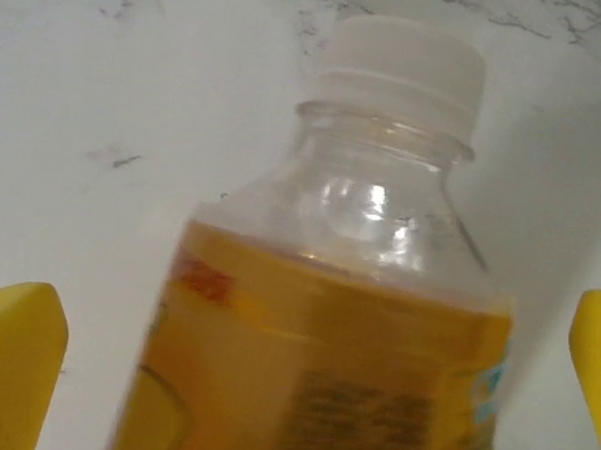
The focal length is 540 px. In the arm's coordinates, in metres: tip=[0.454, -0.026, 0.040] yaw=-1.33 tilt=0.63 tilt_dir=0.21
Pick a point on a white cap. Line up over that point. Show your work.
White cap: at (400, 69)
Where the gripper would land: (315, 291)
Error right in the picture ≈ 0.020 m
Error up in the picture ≈ 0.052 m
Picture right, in the arm's axes = (cos(yaw), sin(yaw)) = (cos(-1.33), sin(-1.33)) = (0.238, -0.971)
Picture up, in the arm's axes = (-sin(yaw), cos(yaw)) = (0.971, 0.238)
Move = error right · picture right + error up · picture up = 0.020 · (0.238, -0.971) + 0.052 · (0.971, 0.238) = (0.055, -0.007) m
New position = tip + move = (0.454, -0.026) + (0.055, -0.007) = (0.509, -0.033) m
Length of the move = √(0.055² + (-0.007)²) = 0.055 m
Already lined up (within 0.02 m)? 0.055 ≥ 0.02, so no
